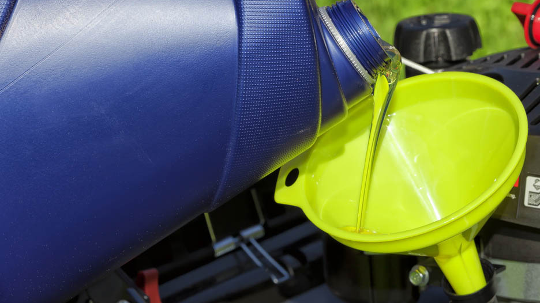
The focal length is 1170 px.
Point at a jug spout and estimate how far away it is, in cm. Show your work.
Location: (346, 60)
Endpoints: (338, 120), (353, 0)
Apparent size = √((353 - 338)² + (120 - 0)²) = 121 px
Physical size ≈ 6.1 cm
Distance = focal length × physical size / apparent size = 1170 × 6.1 / 121 = 59.0 cm
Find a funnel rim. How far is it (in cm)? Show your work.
Location: (467, 207)
Endpoints: (353, 242), (521, 103)
Apparent size = √((521 - 353)² + (242 - 103)²) = 218 px
Physical size ≈ 10.7 cm
Distance = focal length × physical size / apparent size = 1170 × 10.7 / 218 = 57.4 cm
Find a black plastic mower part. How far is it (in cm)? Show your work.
Location: (437, 40)
Endpoints: (394, 42), (480, 36)
Apparent size = √((480 - 394)² + (42 - 36)²) = 86 px
Physical size ≈ 5.6 cm
Distance = focal length × physical size / apparent size = 1170 × 5.6 / 86 = 76.2 cm
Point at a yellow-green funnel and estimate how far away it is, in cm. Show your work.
Location: (416, 171)
Endpoints: (280, 202), (525, 128)
Apparent size = √((525 - 280)² + (202 - 128)²) = 256 px
Physical size ≈ 14.1 cm
Distance = focal length × physical size / apparent size = 1170 × 14.1 / 256 = 64.4 cm
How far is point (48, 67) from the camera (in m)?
0.546
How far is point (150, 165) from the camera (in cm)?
56.3
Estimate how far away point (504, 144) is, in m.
0.613
